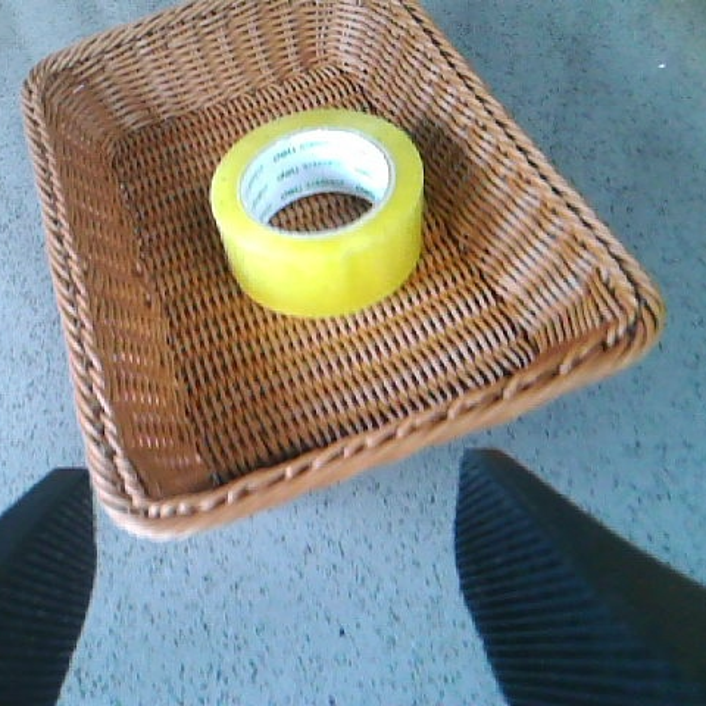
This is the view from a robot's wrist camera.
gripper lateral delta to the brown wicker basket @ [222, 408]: 31 mm to the left
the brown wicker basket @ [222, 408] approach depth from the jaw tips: 219 mm
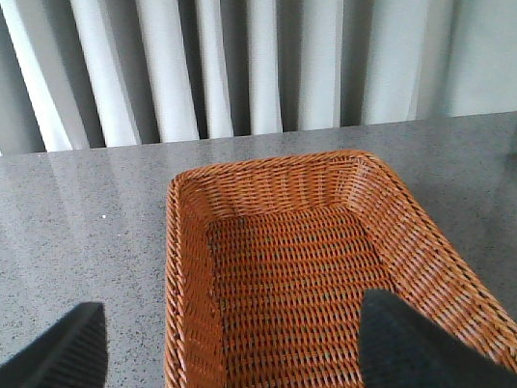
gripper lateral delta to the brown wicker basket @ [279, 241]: 42 mm to the right
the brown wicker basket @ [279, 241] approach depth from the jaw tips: 354 mm
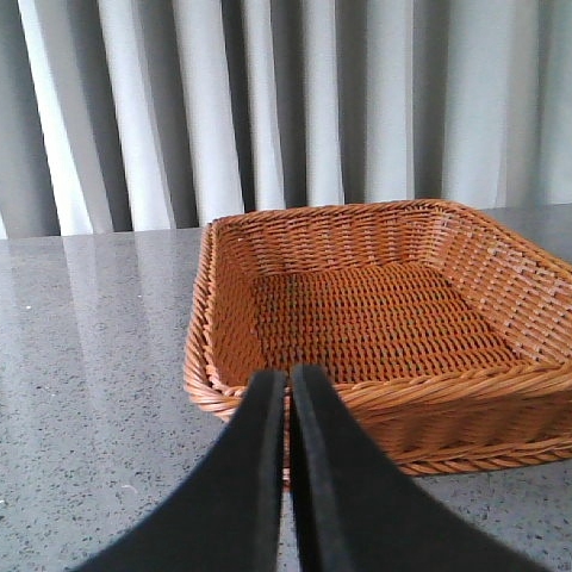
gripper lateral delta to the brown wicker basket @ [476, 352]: 120 mm to the right
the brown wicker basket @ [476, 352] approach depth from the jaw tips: 237 mm
